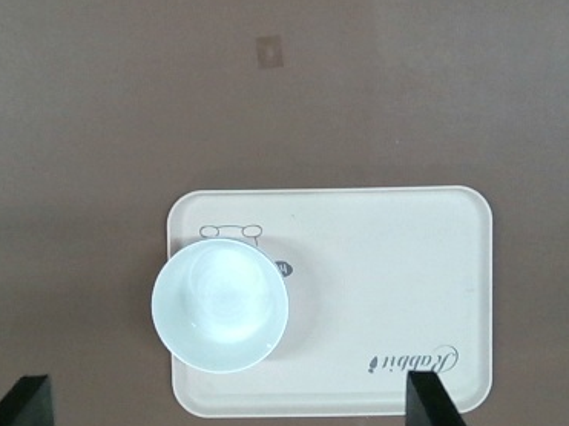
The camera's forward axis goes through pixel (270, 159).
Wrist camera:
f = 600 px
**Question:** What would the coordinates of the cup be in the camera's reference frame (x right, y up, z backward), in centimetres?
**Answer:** (-4.7, -12.4, -55.7)

